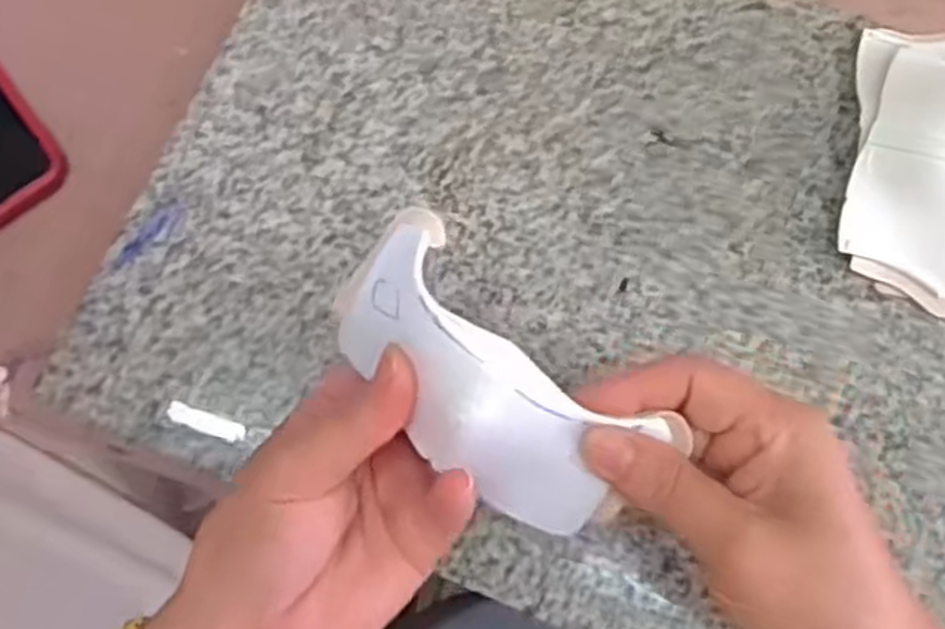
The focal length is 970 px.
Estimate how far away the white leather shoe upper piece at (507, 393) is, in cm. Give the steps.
Endpoints: (347, 283), (617, 508)
Actual size ≈ 11.3 cm
Size in the image = √((617 - 347)² + (508 - 283)²) = 351 px
Distance = focal length × actual size / size in the image = 970 × 11.3 / 351 = 31.2 cm
